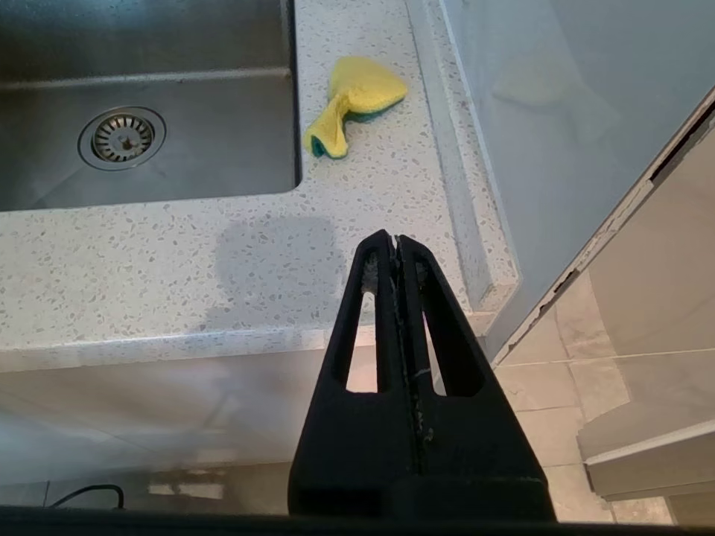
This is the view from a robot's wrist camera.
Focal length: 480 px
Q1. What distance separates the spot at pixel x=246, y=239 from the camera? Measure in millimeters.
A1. 290 millimeters

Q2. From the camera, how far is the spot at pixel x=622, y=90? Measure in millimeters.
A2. 156 millimeters

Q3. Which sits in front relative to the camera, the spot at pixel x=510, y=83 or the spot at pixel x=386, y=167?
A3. The spot at pixel x=510, y=83

